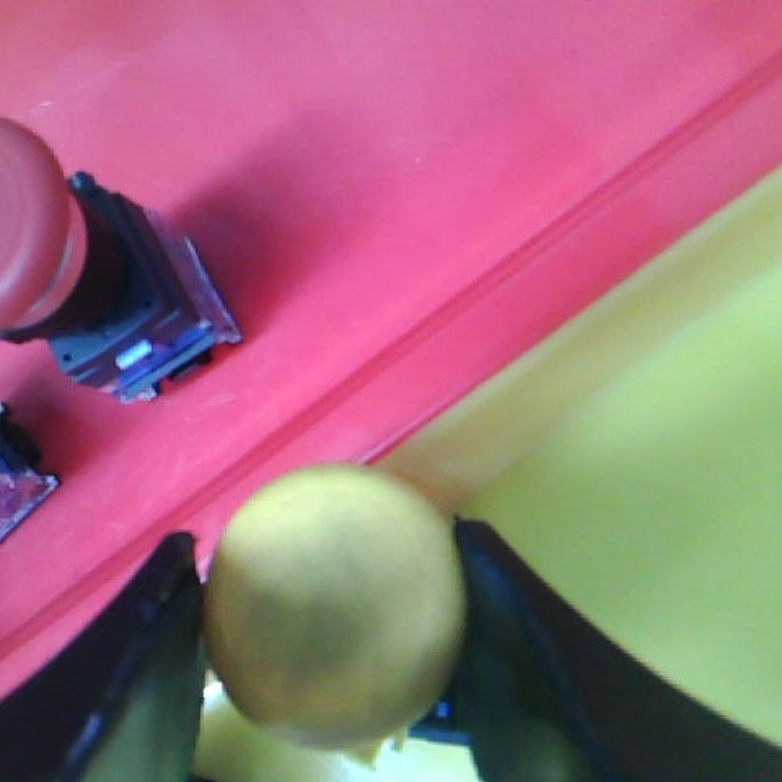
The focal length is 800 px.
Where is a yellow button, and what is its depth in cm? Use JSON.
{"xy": [333, 603], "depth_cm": 9.8}
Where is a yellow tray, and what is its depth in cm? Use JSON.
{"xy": [685, 455], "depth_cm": 16.7}
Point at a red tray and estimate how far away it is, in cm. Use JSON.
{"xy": [292, 163], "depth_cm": 20.0}
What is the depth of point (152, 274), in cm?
15.9
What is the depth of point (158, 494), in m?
0.197
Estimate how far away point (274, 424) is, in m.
0.192
